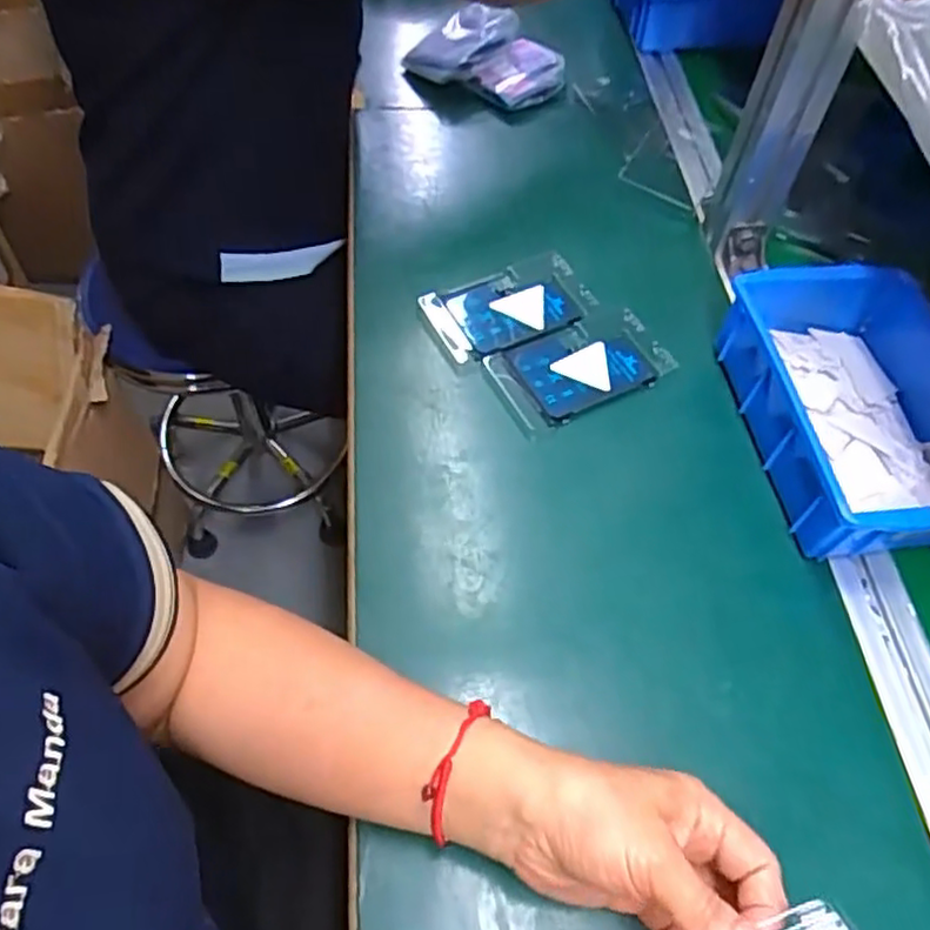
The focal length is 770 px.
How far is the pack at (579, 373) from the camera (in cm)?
56.1
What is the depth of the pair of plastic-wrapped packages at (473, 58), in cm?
75.5
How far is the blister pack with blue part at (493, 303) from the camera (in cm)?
59.1
